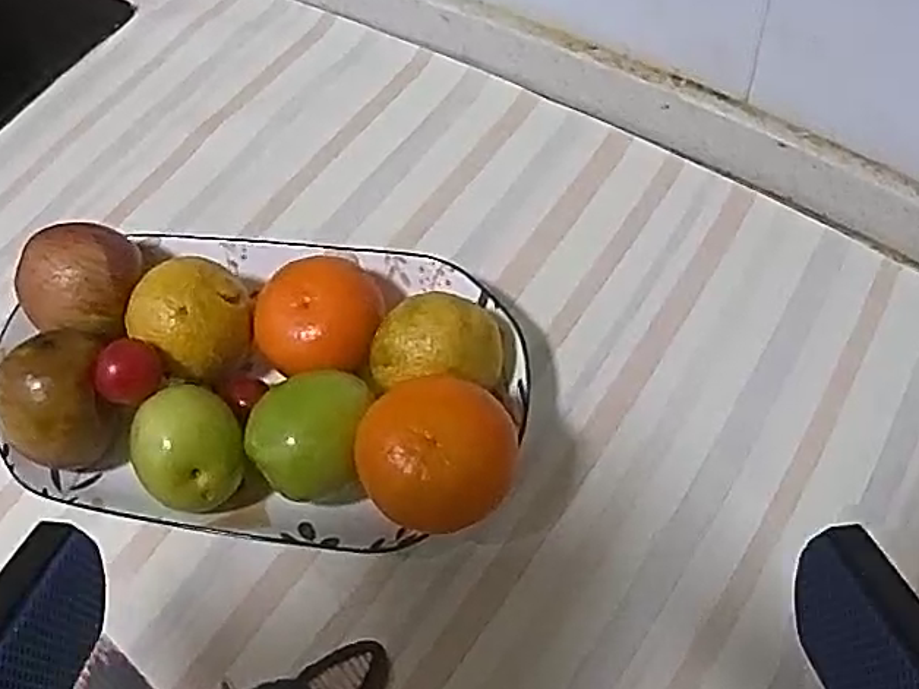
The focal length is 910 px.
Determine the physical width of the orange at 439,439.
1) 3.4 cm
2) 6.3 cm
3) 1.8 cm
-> 2)
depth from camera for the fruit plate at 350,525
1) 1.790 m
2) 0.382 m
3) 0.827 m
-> 2)
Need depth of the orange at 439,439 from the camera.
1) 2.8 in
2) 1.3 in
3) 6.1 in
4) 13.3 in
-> 4)
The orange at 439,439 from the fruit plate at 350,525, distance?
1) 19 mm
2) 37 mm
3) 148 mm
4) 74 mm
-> 4)
